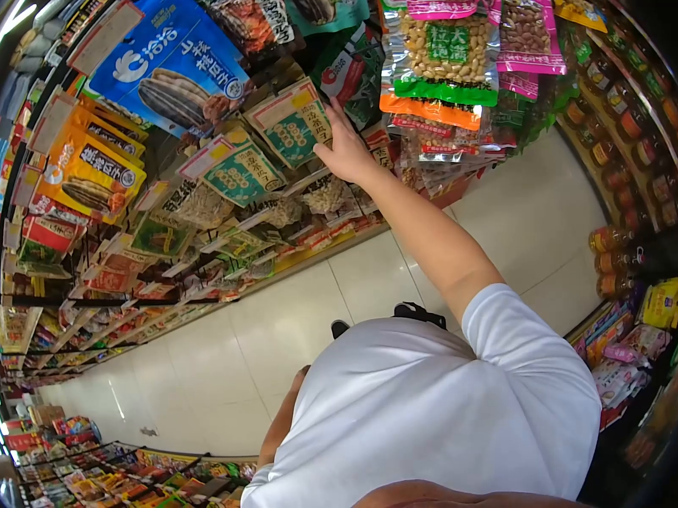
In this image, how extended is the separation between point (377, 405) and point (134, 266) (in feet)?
2.486

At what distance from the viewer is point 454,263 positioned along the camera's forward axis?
0.341 meters

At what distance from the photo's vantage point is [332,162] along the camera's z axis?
42.2 centimetres

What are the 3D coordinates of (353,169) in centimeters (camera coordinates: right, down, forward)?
(2.5, -13.8, 40.9)

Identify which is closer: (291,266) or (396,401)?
(396,401)

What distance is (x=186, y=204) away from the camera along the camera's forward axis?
521 mm

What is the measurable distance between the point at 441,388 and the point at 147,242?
2.240ft

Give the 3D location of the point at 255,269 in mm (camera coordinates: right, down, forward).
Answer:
(-380, 72, 1150)

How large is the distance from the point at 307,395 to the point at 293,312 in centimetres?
123.8

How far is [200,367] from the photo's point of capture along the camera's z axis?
5.606 feet

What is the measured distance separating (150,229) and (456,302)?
0.664 m

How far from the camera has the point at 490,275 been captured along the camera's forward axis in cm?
33.0

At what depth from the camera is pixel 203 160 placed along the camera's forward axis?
34.8 cm

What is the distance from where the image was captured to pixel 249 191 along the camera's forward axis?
536 millimetres

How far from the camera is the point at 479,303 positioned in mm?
288

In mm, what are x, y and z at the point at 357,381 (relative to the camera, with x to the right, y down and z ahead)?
(27, 172, 322)

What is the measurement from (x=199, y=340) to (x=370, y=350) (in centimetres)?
179.8

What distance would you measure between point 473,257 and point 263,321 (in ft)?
4.875

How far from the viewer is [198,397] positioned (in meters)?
1.809
